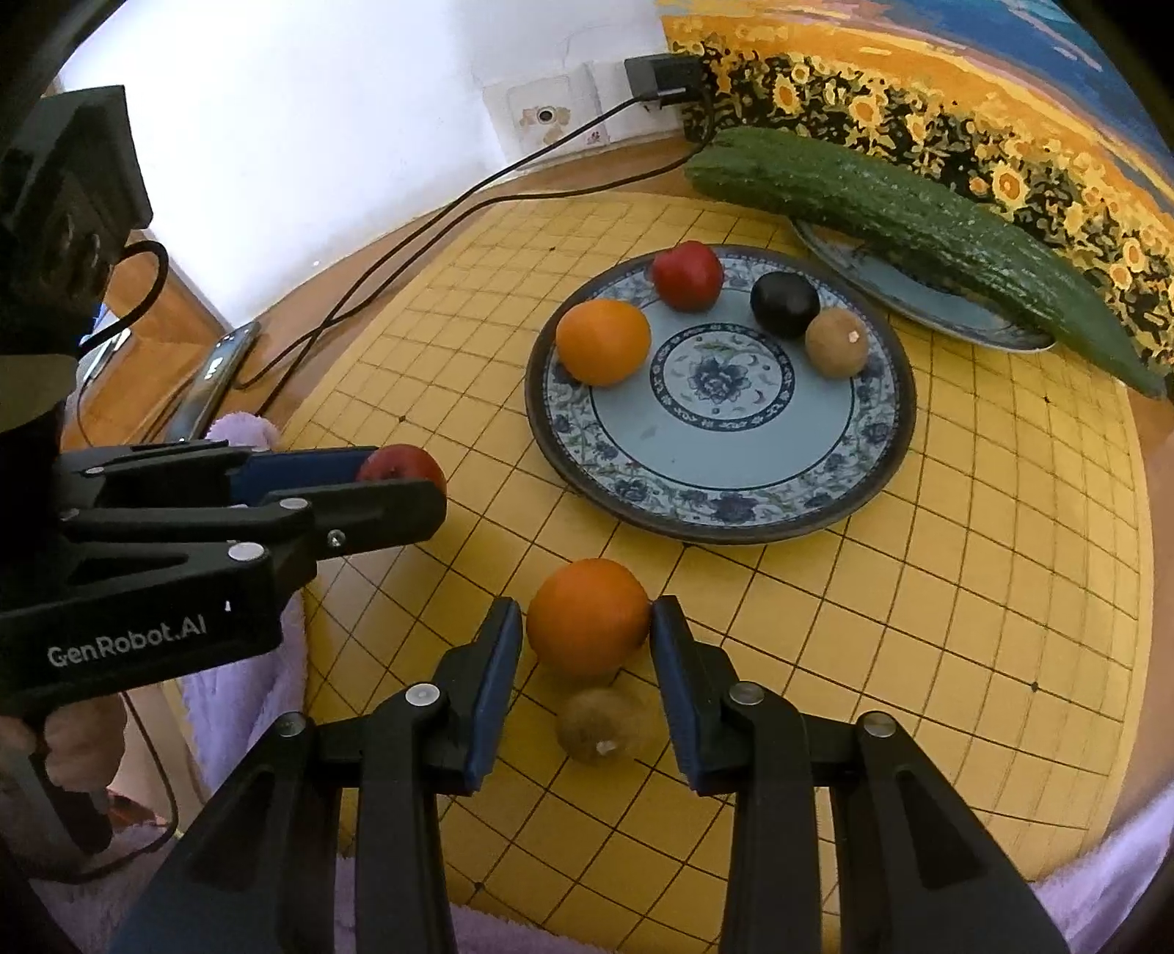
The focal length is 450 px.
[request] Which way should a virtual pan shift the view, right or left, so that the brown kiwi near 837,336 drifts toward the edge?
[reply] left
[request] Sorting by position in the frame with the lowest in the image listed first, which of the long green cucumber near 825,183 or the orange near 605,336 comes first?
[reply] the orange
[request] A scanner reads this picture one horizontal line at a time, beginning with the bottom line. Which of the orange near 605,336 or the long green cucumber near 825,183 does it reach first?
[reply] the orange
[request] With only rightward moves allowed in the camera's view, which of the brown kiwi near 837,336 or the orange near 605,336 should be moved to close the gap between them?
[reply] the orange
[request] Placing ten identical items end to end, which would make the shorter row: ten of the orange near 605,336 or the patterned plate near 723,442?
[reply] the orange
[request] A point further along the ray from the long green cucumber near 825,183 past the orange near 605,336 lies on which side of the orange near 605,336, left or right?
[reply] left
